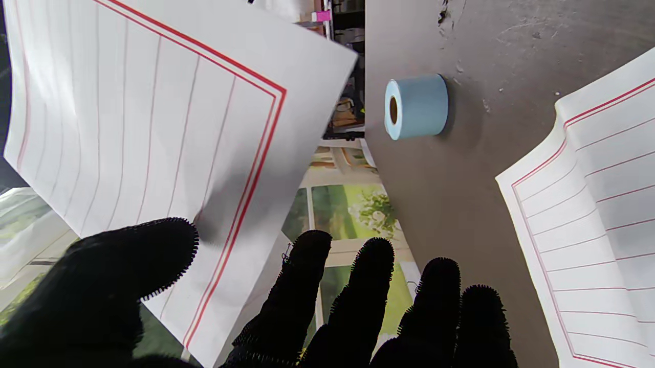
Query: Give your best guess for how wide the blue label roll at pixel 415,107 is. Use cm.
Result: Probably around 9 centimeters.
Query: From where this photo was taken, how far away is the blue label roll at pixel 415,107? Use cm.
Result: Estimated at 37 centimeters.
